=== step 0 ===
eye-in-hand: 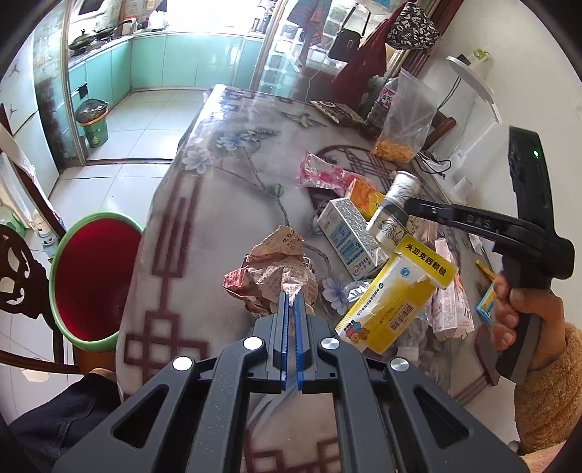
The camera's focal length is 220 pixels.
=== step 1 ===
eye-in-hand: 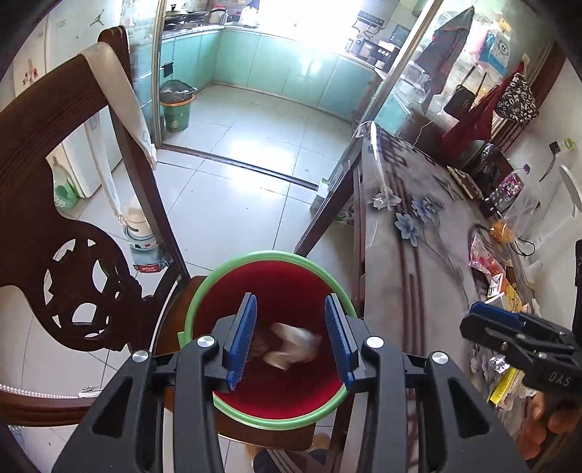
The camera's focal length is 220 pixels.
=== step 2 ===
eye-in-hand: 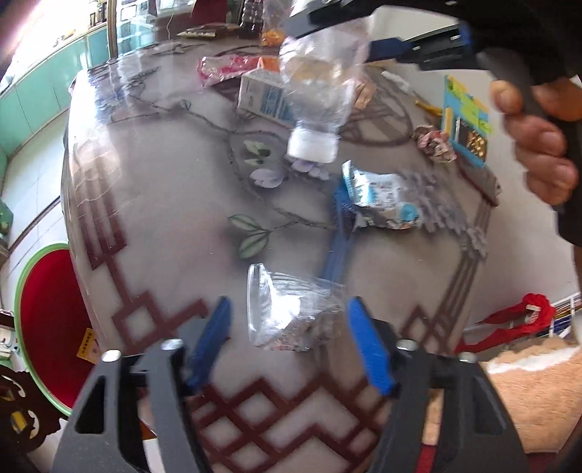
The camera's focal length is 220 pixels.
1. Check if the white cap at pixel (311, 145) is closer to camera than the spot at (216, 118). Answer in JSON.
{"estimate": true}
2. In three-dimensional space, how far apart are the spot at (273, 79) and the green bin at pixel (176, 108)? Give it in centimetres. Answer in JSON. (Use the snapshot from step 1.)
{"estimate_cm": 126.8}
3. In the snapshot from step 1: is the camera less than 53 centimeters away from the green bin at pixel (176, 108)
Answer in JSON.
{"estimate": false}
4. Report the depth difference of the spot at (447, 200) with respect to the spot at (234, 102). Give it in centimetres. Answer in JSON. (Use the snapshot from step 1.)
{"estimate_cm": -138.1}
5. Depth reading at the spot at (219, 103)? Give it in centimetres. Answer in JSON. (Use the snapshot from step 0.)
{"estimate_cm": 46.5}
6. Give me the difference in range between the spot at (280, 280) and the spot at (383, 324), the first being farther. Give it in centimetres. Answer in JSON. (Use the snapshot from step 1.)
{"estimate_cm": 10.6}
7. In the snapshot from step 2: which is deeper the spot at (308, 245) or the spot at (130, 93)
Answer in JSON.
{"estimate": "spot at (130, 93)"}
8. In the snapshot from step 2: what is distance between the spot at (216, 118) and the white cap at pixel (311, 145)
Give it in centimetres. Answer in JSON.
{"estimate_cm": 17.4}
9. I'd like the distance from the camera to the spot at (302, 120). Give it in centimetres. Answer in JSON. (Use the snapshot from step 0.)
{"estimate_cm": 53.1}
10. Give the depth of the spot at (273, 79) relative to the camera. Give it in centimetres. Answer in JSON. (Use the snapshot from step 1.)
{"estimate_cm": 196.0}
